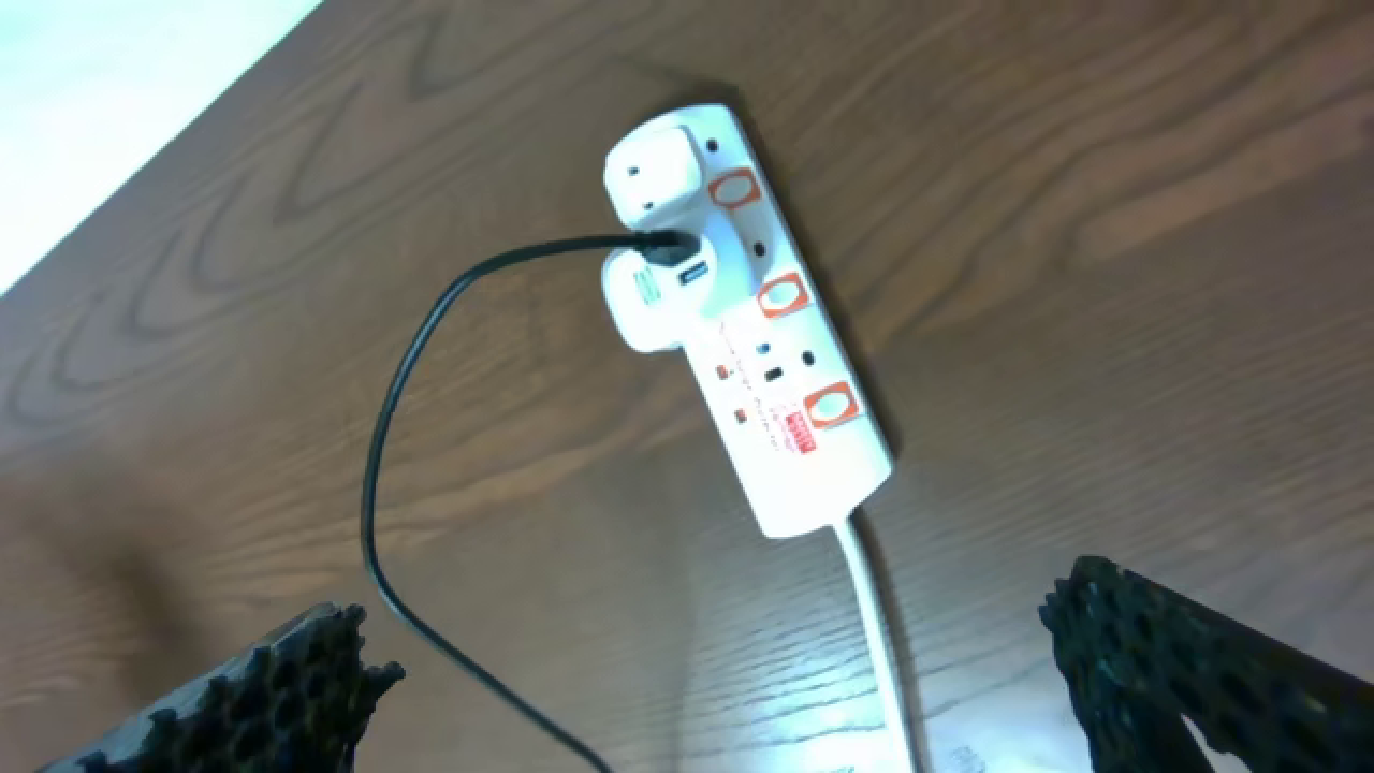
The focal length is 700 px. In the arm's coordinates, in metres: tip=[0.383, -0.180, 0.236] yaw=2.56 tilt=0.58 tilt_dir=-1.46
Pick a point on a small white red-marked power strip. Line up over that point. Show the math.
Small white red-marked power strip: pixel (739, 323)
Going straight down, the gripper lands at: (883, 465)
Offset right in the picture ≈ -0.065 m
Offset up in the picture ≈ 0.064 m
Picture right, in the arm's axes = (cos(yaw), sin(yaw)) = (cos(2.56), sin(2.56)) = (-0.836, 0.549)
Picture up, in the arm's axes = (-sin(yaw), cos(yaw)) = (-0.549, -0.836)
Move = offset right * picture right + offset up * picture up = -0.065 * (-0.836, 0.549) + 0.064 * (-0.549, -0.836) = (0.019, -0.089) m
New position = tip + move = (0.383, -0.180) + (0.019, -0.089) = (0.402, -0.269) m
Length of the move = sqrt(0.019^2 + (-0.089)^2) = 0.091 m
Already lined up (within 0.02 m)? 0.091 >= 0.02, so no
